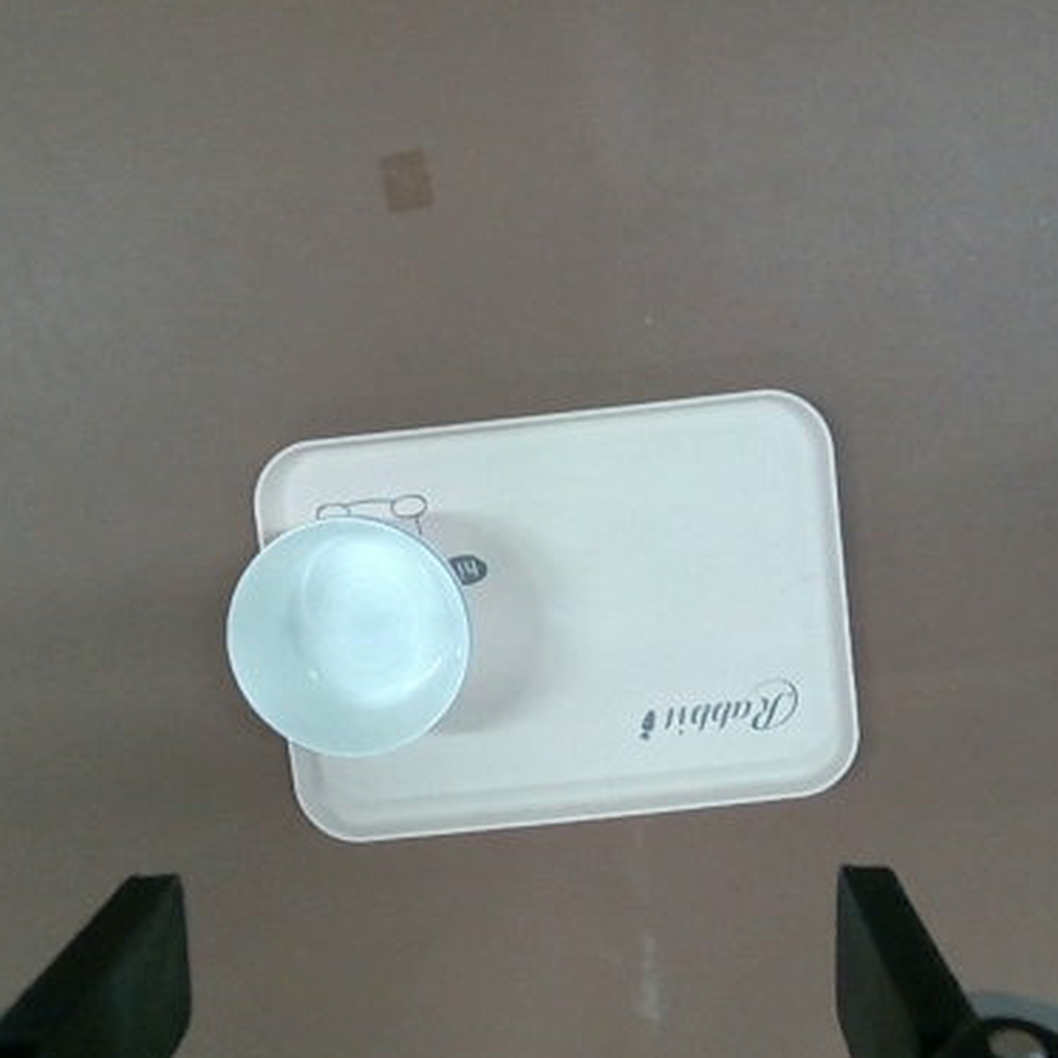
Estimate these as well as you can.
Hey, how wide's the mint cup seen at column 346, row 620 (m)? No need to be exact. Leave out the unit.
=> 0.12
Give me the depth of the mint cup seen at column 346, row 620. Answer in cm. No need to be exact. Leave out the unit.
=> 58
